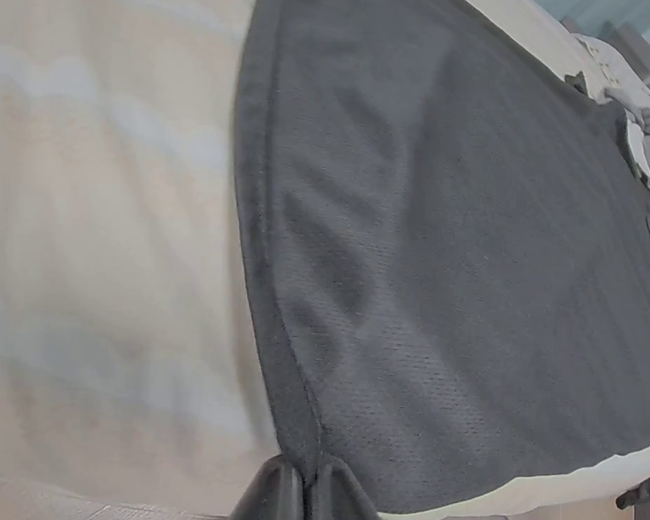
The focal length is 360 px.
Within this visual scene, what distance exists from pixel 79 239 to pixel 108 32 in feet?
0.295

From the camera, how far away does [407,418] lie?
10.7cm

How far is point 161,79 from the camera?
4.63 inches

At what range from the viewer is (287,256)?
109 mm

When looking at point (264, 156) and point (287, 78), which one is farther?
point (287, 78)

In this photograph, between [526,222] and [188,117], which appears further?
[526,222]

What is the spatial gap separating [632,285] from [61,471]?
40.3cm

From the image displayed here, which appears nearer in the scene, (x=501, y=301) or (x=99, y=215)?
(x=99, y=215)

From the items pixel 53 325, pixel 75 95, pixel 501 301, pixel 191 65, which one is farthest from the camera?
pixel 501 301

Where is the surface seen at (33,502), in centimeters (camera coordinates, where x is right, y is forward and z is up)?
(-34.5, 30.2, -28.9)

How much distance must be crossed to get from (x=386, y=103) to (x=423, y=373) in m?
0.122

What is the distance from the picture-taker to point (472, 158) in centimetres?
19.2

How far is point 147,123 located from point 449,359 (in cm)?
13.1

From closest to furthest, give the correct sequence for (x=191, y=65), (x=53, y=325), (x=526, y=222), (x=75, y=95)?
1. (x=53, y=325)
2. (x=75, y=95)
3. (x=191, y=65)
4. (x=526, y=222)

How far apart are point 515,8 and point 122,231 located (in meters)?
0.871

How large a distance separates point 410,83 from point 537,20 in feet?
2.866

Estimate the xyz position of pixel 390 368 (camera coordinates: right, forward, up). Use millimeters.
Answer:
(20, 108, -33)

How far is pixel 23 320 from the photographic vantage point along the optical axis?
71 millimetres

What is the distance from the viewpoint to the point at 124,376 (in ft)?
0.262

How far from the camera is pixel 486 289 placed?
15.7cm

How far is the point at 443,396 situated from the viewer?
11.6 centimetres

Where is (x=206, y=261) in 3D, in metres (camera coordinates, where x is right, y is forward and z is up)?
(-0.033, 0.100, 0.000)

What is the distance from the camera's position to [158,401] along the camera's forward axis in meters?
0.083
